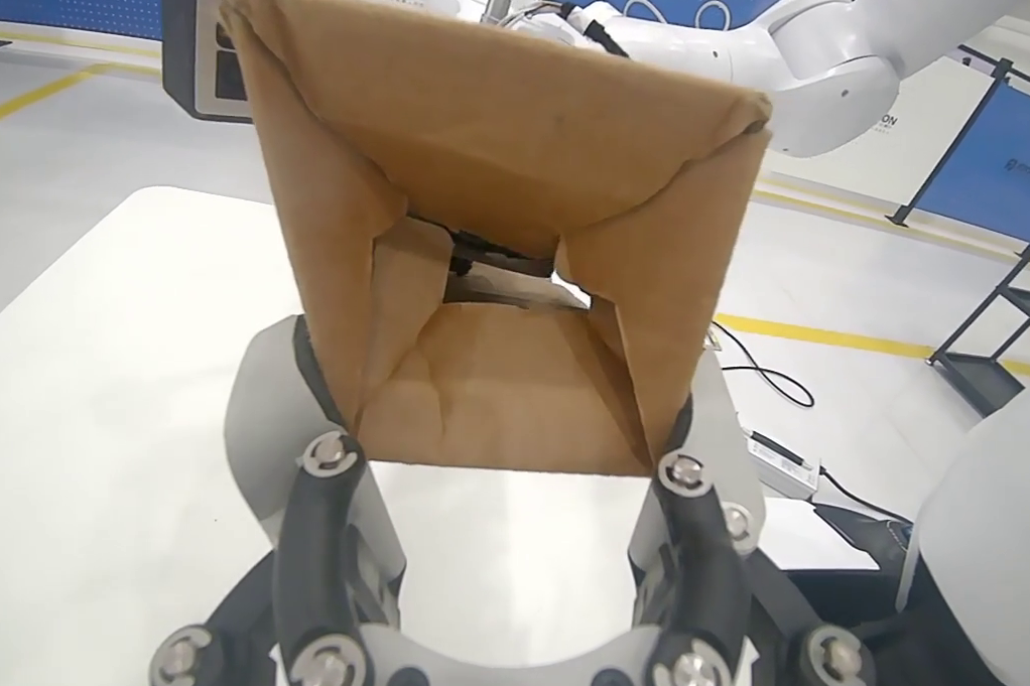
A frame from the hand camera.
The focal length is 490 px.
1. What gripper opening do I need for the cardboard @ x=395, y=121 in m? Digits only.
0.08
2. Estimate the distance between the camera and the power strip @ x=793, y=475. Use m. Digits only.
1.20
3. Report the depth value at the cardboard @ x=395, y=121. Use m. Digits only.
0.08
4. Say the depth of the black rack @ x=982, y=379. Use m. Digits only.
1.87
